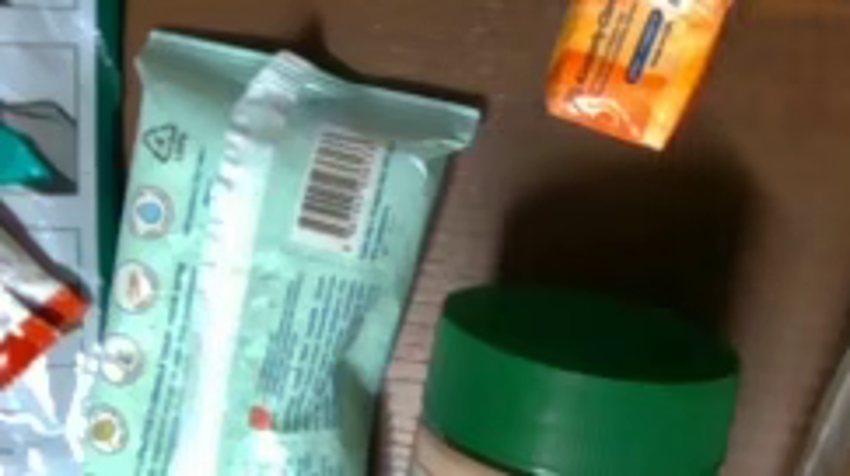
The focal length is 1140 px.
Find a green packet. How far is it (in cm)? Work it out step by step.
Location: (288, 166)
Edge pixels: (115, 274), (389, 346)
Apparent size = √((389 − 115)² + (346 − 274)²) = 283 px
Actual size ≈ 7.0 cm
Depth = focal length × actual size / apparent size = 1140 × 7.0 / 283 = 28.2 cm
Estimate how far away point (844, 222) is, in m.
0.261
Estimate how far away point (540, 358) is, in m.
0.220
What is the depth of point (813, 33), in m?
0.254
